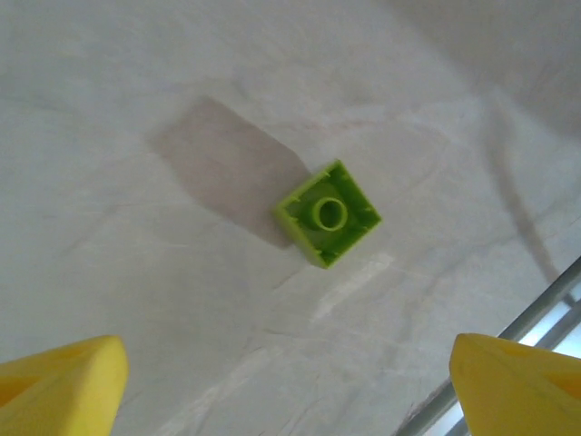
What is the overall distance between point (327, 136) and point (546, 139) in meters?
0.13

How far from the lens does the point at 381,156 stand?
170mm

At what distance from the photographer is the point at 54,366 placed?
0.07 m

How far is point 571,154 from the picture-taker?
0.20m

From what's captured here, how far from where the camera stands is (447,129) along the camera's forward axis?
0.18m

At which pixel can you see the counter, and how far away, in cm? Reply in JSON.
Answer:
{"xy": [136, 291], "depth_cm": 14.3}

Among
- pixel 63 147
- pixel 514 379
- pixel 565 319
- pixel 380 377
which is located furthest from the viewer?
pixel 565 319

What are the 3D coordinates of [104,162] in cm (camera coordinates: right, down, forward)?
(-7.2, -2.3, 14.1)

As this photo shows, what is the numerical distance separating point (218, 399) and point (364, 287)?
0.265 feet

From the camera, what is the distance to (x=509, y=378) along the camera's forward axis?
70mm

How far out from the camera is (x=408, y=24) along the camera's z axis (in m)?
0.17

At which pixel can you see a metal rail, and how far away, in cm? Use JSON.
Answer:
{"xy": [536, 313], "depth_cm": 19.0}

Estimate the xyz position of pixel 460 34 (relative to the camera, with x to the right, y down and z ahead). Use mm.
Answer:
(91, -96, 182)

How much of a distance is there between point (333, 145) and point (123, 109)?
91 millimetres

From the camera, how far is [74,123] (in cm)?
13.9

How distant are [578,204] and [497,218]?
56mm

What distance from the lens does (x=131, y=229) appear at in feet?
0.47

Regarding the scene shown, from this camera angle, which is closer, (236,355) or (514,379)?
(514,379)

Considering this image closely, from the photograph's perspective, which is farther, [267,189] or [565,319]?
[565,319]
